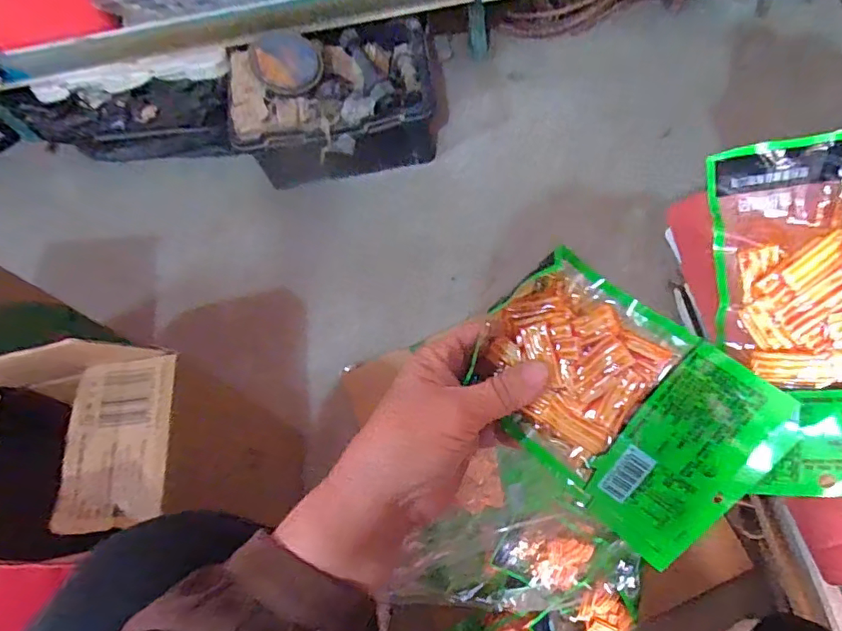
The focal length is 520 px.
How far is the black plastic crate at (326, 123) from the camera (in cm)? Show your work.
Opposite edges: (230, 125), (440, 86)
Real size ≈ 38.1 cm
Apparent size = √((440 - 230)² + (125 - 86)²) = 214 px
Distance from the camera = focal length · real size / apparent size = 520 · 38.1 / 214 = 92.6 cm
